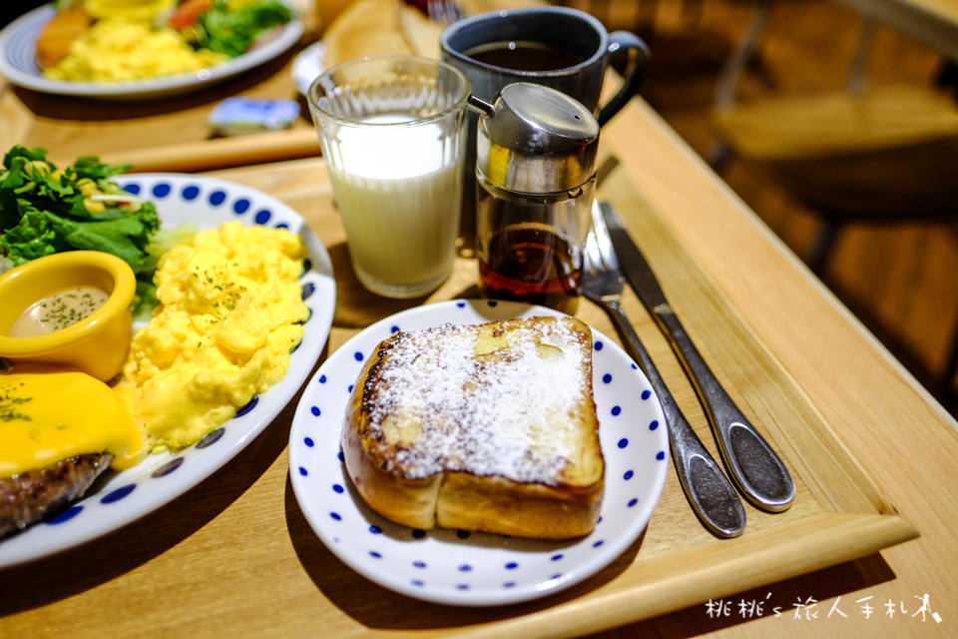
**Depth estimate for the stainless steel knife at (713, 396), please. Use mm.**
339 millimeters

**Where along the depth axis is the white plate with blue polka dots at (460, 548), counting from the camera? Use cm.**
28.0 centimeters

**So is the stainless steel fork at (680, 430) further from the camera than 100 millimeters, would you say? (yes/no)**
Yes

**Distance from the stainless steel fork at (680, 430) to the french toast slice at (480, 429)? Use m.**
0.100 meters

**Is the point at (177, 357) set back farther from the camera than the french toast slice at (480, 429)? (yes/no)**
Yes

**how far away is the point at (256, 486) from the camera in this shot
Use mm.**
317 millimeters

